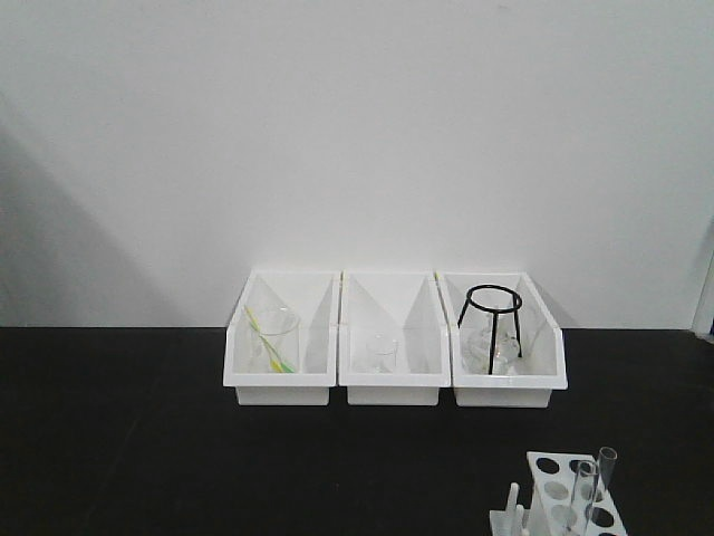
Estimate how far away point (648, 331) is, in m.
0.97
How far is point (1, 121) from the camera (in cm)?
83.1
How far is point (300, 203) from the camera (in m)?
0.89
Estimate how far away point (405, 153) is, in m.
0.85
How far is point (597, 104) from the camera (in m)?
0.83
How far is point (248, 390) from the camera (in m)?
0.77
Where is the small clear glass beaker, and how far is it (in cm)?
(380, 347), 90.5 cm
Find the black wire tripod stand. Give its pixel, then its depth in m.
(468, 302), 0.929 m
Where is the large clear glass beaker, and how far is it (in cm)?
(273, 332), 95.0 cm
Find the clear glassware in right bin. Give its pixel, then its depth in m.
(490, 346), 0.856 m
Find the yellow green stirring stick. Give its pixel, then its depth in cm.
(277, 363), 86.4 cm
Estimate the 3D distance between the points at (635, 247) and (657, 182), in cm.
11.2
